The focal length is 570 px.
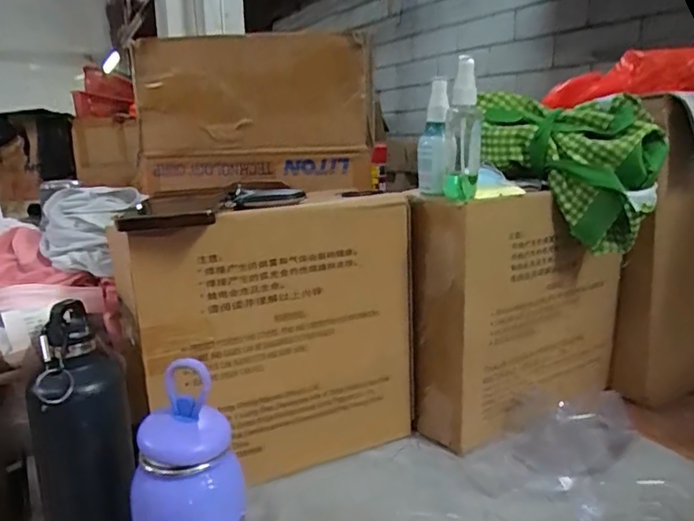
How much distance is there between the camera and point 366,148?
2.565 feet

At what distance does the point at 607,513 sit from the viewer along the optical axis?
52.4cm

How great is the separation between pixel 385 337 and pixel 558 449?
22.0 centimetres

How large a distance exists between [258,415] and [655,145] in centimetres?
48.4

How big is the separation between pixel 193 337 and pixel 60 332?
0.118 m

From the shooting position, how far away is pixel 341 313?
58.5 centimetres

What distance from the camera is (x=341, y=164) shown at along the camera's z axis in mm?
777

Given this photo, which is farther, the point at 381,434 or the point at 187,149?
the point at 187,149

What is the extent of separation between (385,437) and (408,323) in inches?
5.14

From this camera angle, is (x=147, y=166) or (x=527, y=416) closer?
(x=527, y=416)

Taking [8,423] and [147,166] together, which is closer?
[8,423]

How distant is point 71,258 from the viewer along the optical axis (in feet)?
2.078

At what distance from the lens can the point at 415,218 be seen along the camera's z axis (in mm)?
603

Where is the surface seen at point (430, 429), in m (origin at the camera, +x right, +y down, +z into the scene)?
(0.094, 0.191, 0.646)

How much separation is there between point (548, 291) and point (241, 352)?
0.349 metres

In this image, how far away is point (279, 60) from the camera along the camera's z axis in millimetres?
738

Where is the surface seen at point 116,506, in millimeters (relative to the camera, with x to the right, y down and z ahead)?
(-186, 198, 458)

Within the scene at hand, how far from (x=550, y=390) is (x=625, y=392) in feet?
0.399

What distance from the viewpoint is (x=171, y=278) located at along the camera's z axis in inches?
19.78

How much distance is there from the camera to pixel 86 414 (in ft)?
1.412

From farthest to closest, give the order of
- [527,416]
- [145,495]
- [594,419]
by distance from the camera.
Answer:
[527,416]
[594,419]
[145,495]

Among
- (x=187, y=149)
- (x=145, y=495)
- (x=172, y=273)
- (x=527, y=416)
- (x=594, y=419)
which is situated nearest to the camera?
(x=145, y=495)

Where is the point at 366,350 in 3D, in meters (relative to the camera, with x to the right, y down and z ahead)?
(0.020, 0.096, 0.604)
